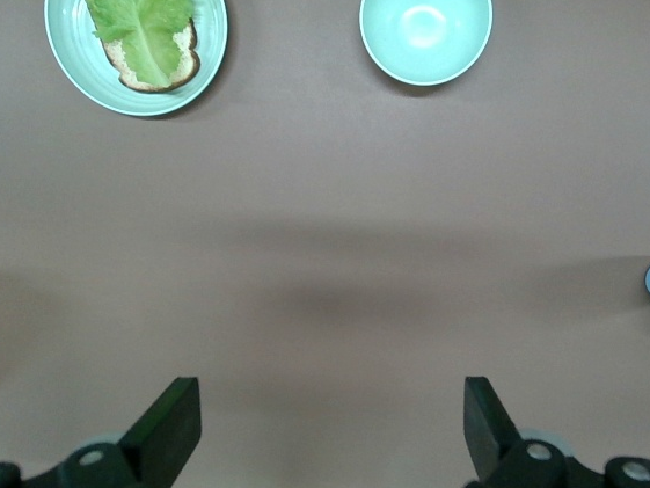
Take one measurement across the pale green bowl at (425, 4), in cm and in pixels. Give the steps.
Physical size ~ 13.5 cm
Opposite edges: (359, 16), (491, 16)
Size in pixels = 491 - 359 = 132 px
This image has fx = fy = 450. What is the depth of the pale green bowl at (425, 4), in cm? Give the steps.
Depth = focal length * physical size / size in pixels = 450 * 13.5 / 132 = 46.0 cm
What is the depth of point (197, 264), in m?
0.559
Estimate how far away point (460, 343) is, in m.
0.572
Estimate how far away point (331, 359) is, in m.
0.578
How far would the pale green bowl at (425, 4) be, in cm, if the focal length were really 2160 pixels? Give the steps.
Depth = focal length * physical size / size in pixels = 2160 * 13.5 / 132 = 220.9 cm
